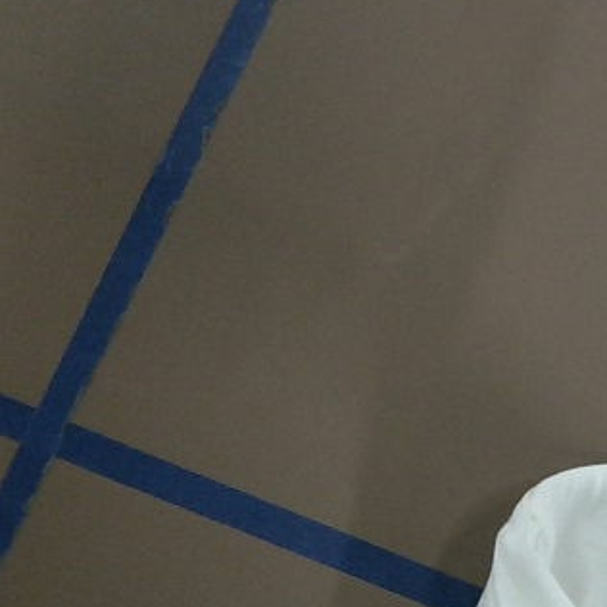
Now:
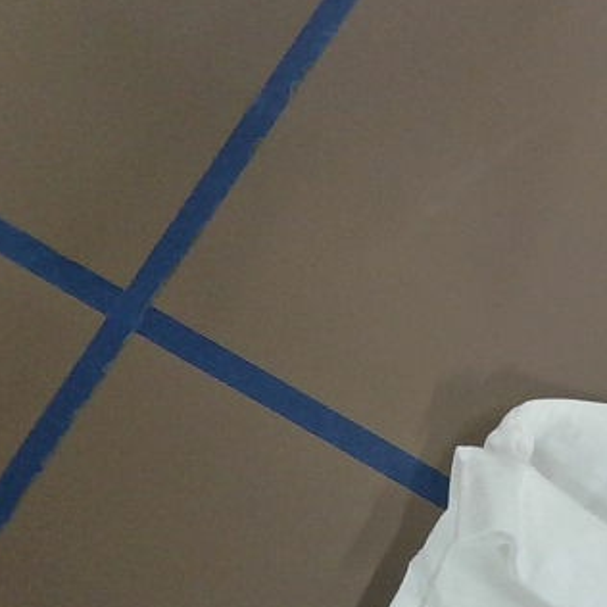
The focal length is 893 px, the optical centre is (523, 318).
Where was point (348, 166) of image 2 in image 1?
[285, 220]
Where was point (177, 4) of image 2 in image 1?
[52, 52]
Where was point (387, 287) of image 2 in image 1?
[350, 360]
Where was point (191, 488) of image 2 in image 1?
out of view
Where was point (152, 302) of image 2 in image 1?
[71, 418]
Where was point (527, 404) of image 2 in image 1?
[542, 483]
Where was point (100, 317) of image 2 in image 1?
[12, 445]
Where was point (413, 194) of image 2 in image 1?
[368, 244]
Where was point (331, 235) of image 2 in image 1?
[275, 307]
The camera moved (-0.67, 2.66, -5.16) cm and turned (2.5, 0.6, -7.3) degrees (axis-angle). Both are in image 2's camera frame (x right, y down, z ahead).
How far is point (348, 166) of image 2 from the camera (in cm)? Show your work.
In image 1: (285, 220)
Lens distortion: small
With the camera's turn undone = (285, 220) rotated by (-2.5, -0.6, 7.3) degrees = (288, 229)
Parallax in y = 229 - 166 = 63 px
Pixels from centre = 229 - 318 = -89 px
Depth = (focal length * move down - pixels from centre * move ahead) / parallax = (893 * 2.66 - (-89) * (-5.16)) / 63 = (2375.38 - 459.24) / 63 = 1916.14 / 63 = 30.4 cm
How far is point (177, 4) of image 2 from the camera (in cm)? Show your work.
In image 1: (52, 52)
Lens distortion: small
With the camera's turn undone = (52, 52) rotated by (-2.5, -0.6, 7.3) degrees = (81, 35)
Parallax in x = 81 - 177 = -96 px
Pixels from centre = 81 - 523 = -442 px
Depth = (focal length * move right - pixels from centre * move ahead) / parallax = (893 * (-0.67) - (-442) * (-5.16)) / (-96) = (-598.31 - 2280.72) / (-96) = -2879.03 / (-96) = 30.0 cm
